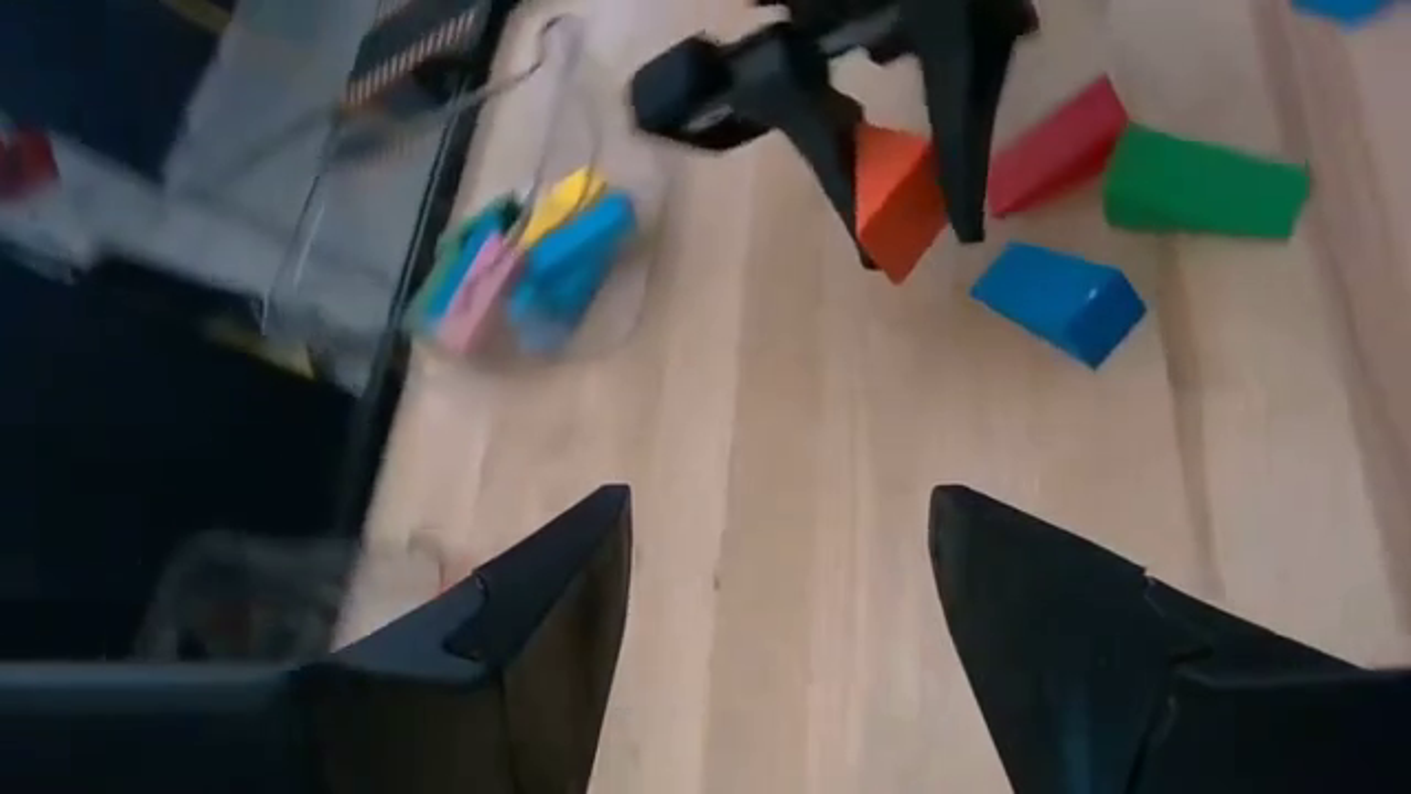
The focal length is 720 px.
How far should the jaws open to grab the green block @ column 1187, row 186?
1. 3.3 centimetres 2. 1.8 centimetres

1

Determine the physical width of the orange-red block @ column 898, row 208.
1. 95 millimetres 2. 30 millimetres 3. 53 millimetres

2

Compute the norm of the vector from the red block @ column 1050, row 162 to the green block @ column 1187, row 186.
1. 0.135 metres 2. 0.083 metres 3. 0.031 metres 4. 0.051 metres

4

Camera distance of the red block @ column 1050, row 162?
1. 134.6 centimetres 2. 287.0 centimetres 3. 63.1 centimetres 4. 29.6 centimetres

4

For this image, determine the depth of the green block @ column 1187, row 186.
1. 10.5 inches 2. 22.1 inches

1

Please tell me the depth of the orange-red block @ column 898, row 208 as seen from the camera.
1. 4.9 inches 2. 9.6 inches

2

